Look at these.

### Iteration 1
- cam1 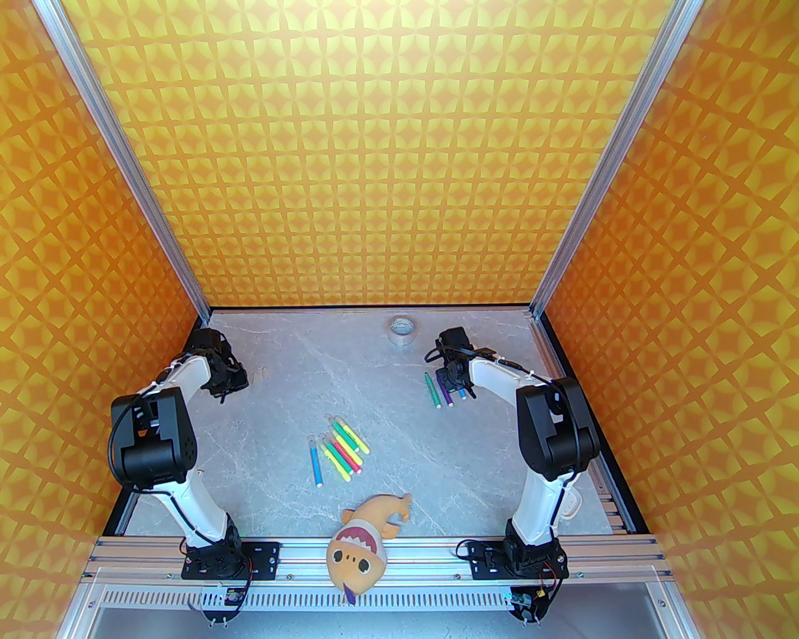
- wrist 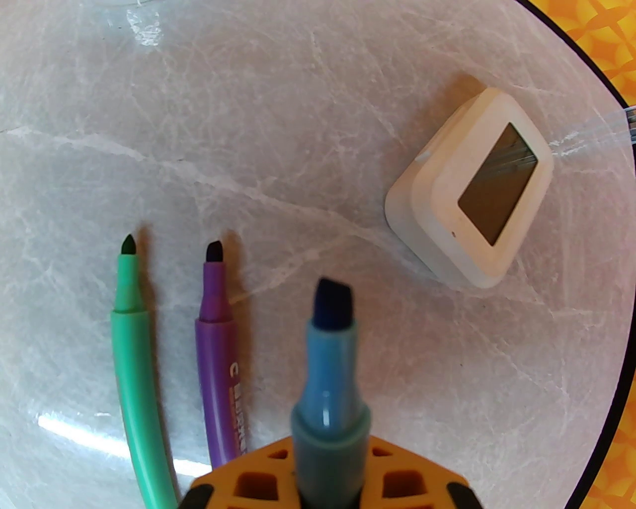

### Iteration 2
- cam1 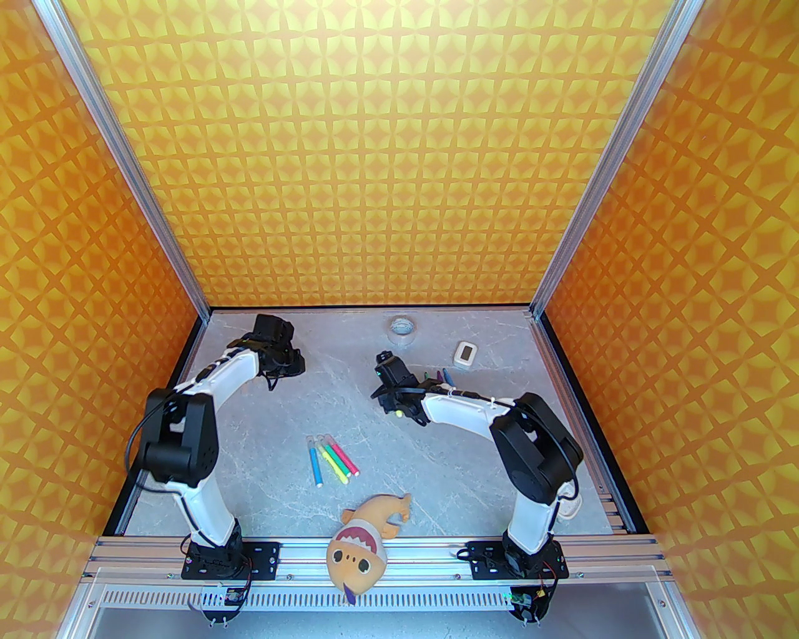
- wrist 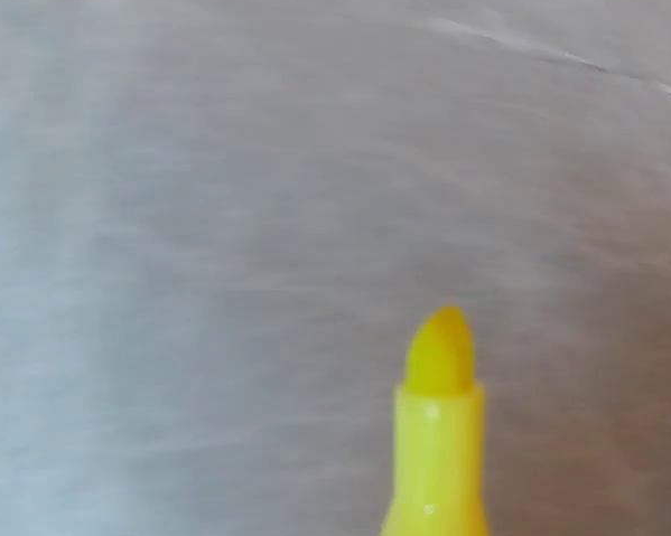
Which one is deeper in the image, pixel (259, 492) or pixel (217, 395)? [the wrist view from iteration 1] Pixel (217, 395).
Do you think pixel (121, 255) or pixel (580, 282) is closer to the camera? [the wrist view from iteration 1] Pixel (121, 255).
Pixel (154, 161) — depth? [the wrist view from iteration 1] Approximately 10.8 cm.
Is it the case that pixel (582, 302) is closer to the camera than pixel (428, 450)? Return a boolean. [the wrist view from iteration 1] False
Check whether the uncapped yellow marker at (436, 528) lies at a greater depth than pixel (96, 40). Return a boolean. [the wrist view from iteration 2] False
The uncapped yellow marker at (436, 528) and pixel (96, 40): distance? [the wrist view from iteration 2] Approximately 15.4 cm.
